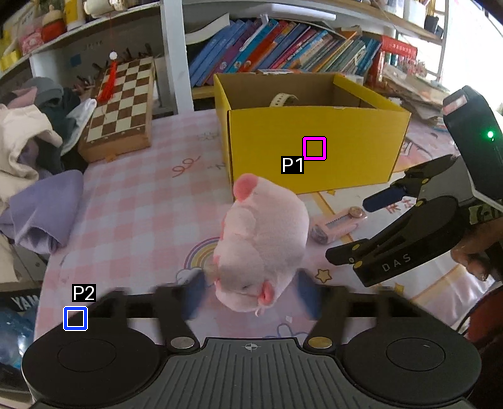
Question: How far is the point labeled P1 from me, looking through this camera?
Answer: About 24.7 cm

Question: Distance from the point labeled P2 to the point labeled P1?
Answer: About 25.5 cm

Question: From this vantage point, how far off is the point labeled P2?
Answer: About 6.1 cm

